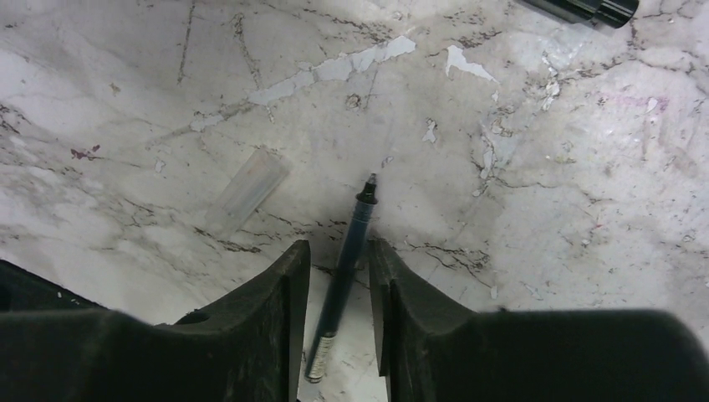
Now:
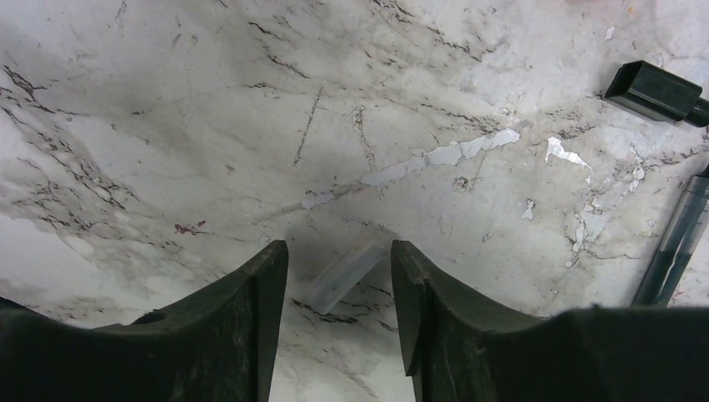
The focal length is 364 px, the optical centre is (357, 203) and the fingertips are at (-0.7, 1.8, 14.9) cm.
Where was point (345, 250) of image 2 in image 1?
[240, 176]
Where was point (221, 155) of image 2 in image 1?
[103, 73]
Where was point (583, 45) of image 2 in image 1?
out of view
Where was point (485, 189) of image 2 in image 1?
[381, 108]
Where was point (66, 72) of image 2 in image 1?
out of view
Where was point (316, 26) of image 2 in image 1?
out of view
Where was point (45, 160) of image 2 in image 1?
out of view
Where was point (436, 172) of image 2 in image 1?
[327, 89]
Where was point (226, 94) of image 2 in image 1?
[97, 2]
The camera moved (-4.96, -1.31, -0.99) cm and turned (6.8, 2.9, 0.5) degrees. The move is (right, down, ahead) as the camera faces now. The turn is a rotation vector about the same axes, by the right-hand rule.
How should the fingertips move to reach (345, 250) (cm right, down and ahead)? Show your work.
In image 1: (240, 176)
Lens distortion: small
Corrected for the turn = (240, 176) rotated by (-6.8, -2.9, -0.5) degrees = (219, 220)
Shift in x = 219 - 345 = -126 px
Pixels from centre = 219 - 357 = -138 px
Depth = (focal length * move right - pixels from centre * move ahead) / shift = (364 * (-4.96) - (-138) * (-0.99)) / (-126) = (-1805.44 - 136.62) / (-126) = -1942.06 / (-126) = 15.4 cm
Right of the camera = (x - centre x) * depth / focal length = (345 - 357) * 15.4 / 364 = -0.5 cm
Down from the camera = (y - centre y) * depth / focal length = (250 - 203) * 15.4 / 364 = 2.0 cm
Offset = (right, down, depth) - fingertips = (-0.5, 2.0, 15.4) - (-0.7, 1.8, 14.9) = (0.2, 0.2, 0.5) cm
Between the fingers? yes
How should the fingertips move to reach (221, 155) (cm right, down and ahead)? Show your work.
In image 1: (103, 73)
Lens distortion: small
Corrected for the turn = (103, 73) rotated by (-6.8, -2.9, -0.5) degrees = (83, 118)
Shift in x = 83 - 221 = -138 px
Pixels from centre = 83 - 357 = -274 px
Depth = (focal length * move right - pixels from centre * move ahead) / shift = (364 * (-4.96) - (-274) * (-0.99)) / (-138) = (-1805.44 - 271.26) / (-138) = -2076.7 / (-138) = 15.0 cm
Right of the camera = (x - centre x) * depth / focal length = (221 - 357) * 15.0 / 364 = -5.6 cm
Down from the camera = (y - centre y) * depth / focal length = (155 - 203) * 15.0 / 364 = -2.0 cm
Offset = (right, down, depth) - fingertips = (-5.6, -2.0, 15.0) - (-0.7, 1.8, 14.9) = (-4.9, -3.8, 0.1) cm
Between the fingers? no
